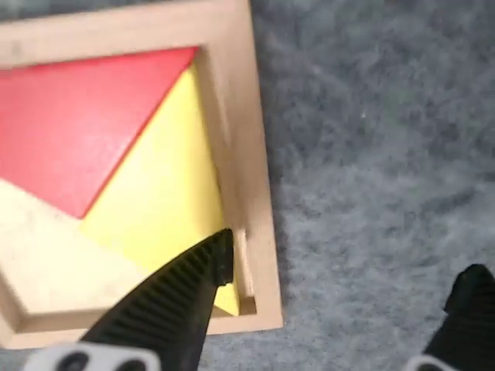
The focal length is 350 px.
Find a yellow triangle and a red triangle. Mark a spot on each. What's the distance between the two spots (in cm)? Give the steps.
Yellow triangle: pixel (158, 205), depth ~ 11.4 cm
Red triangle: pixel (73, 116), depth ~ 9.9 cm
Gap in the image plane ~ 3.3 cm
Depth gap = 11.4 - 9.9 = 1.5 cm
Straight-line distance = sqrt(gap in the image plane**2 + depth gap**2) = sqrt(3.3**2 + 1.5**2) = 3.6 cm
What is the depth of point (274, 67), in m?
0.101
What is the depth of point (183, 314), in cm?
8.9
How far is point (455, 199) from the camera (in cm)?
12.3
